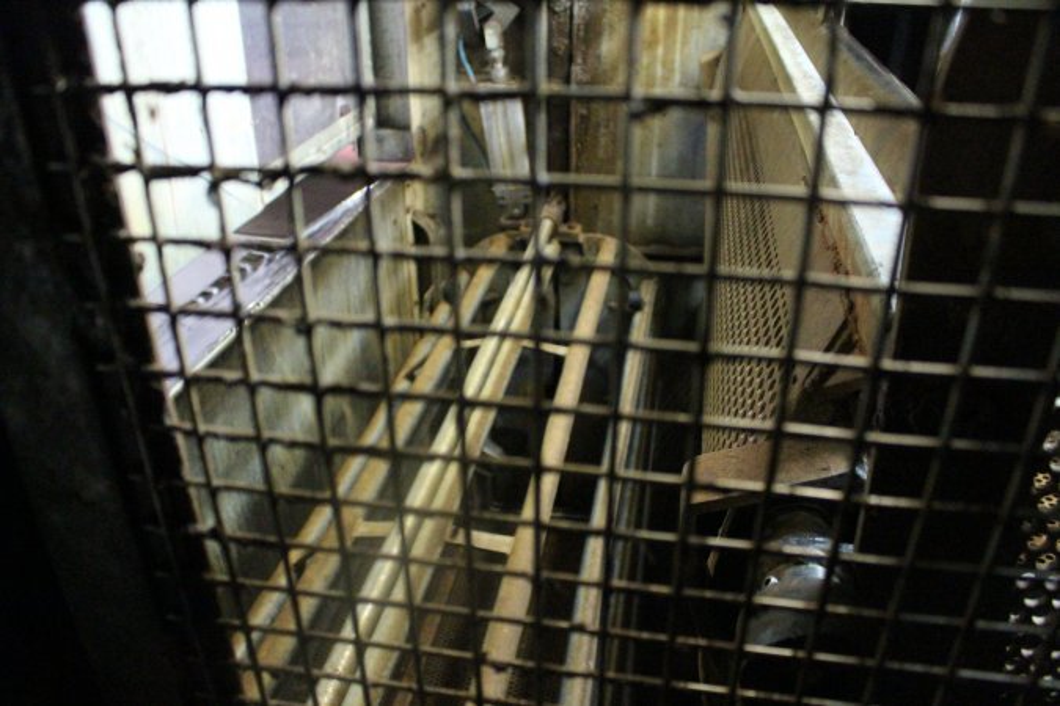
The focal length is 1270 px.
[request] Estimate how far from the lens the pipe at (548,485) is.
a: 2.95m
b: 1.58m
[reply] a
